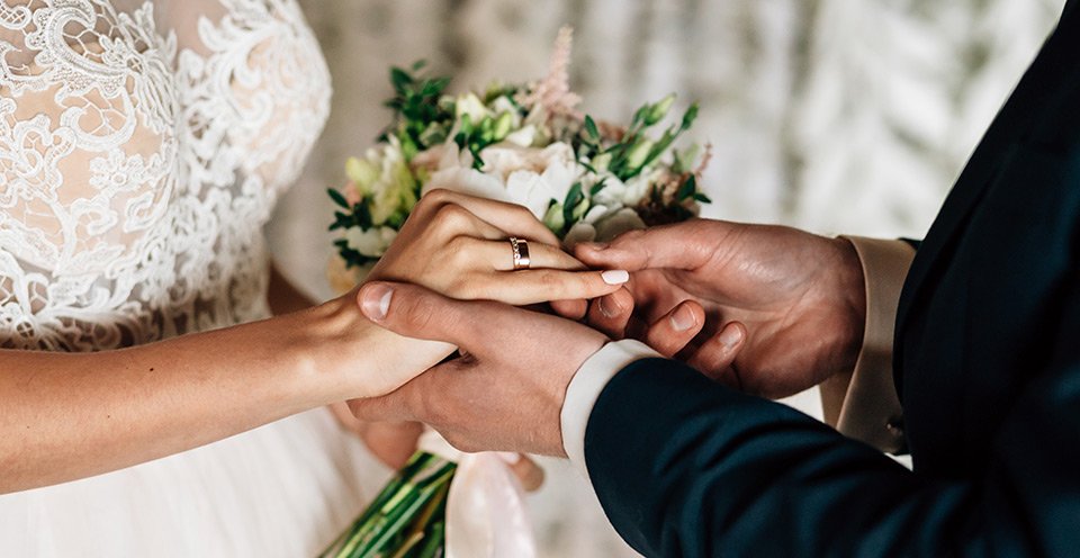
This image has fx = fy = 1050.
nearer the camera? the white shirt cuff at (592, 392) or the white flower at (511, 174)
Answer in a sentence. Of the white shirt cuff at (592, 392) and the white flower at (511, 174), nearest the camera position is the white shirt cuff.
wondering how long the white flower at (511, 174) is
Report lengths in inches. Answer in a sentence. Based on the photo, the length of the white flower at (511, 174) is estimated at 4 inches.
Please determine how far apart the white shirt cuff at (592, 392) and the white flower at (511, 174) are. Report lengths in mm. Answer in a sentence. Measured point to point, the white shirt cuff at (592, 392) and the white flower at (511, 174) are 161 millimetres apart.
